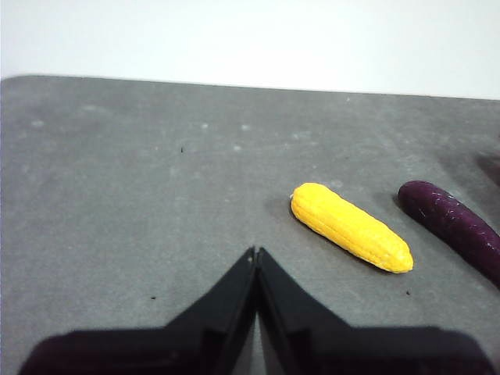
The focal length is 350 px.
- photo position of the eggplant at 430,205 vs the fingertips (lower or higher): higher
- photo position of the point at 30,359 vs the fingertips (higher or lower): lower
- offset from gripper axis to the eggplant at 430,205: right by 18.8 centimeters / down by 8.1 centimeters
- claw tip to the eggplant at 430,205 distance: 31.5 centimeters
